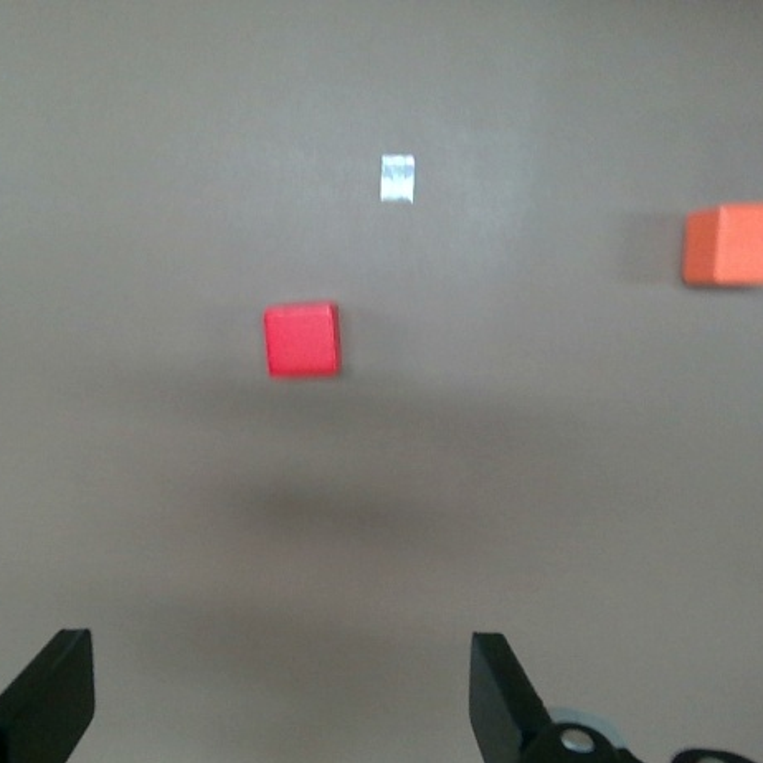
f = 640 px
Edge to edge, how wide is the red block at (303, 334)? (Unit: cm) Around 5.0 centimeters, I'd say.
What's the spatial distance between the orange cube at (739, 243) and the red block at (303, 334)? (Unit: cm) Somewhere around 29.3 centimeters.
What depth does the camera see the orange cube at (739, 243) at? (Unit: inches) It's 16.3 inches away.
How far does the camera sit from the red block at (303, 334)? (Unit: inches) The camera is 17.7 inches from the red block at (303, 334).
